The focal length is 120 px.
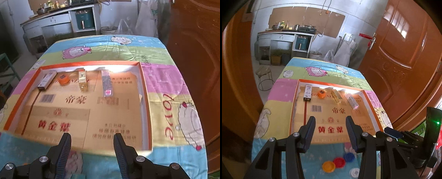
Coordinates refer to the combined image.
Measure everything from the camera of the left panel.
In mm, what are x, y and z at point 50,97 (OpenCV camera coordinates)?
(-145, 17, 266)

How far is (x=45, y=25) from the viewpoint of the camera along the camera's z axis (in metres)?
1.41

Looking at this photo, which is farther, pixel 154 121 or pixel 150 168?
pixel 154 121

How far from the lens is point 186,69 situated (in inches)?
25.95

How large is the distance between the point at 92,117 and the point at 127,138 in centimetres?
7.9

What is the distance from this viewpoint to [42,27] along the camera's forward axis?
1.44m

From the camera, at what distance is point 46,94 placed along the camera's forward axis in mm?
274

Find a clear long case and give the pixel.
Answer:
[107, 83]

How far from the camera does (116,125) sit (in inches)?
8.44

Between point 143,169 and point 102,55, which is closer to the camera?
point 143,169

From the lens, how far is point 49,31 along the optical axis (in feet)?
5.35

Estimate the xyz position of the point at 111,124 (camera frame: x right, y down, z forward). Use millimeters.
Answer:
(4, 64, 217)

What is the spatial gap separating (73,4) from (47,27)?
64.0 cm

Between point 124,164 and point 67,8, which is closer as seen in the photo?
point 124,164

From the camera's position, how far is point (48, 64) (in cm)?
39.8

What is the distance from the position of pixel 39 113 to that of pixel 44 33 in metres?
1.83

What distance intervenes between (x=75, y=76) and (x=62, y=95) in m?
0.07

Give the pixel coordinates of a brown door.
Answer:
(212,49)

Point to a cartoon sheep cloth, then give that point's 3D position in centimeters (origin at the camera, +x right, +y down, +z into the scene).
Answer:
(190, 119), at (18.3, 5.8, 21.8)

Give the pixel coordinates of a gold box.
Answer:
(82, 81)

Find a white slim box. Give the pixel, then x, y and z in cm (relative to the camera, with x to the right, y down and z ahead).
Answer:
[45, 80], at (-17.7, -2.9, 30.2)

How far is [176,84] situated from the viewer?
294 millimetres

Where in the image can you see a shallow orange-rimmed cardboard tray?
(143, 72)
